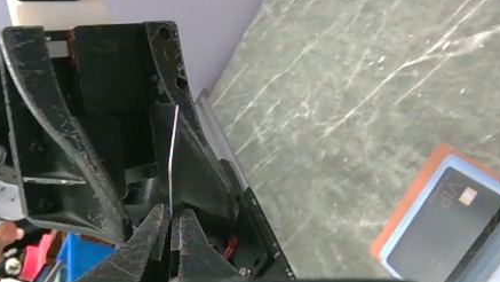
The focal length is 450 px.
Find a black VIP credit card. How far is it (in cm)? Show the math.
Position in the image: (457, 218)
Edge pixels: (416, 212), (477, 253)
Size in the image = √((477 - 416)² + (253 - 212)²) = 73 px
Real size ≈ 5.1 cm
Depth = focal length · real size / size in the image = 450 · 5.1 / 73 = 31.4 cm
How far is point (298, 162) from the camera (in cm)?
50.0
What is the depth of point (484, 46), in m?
0.338
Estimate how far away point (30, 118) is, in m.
0.230
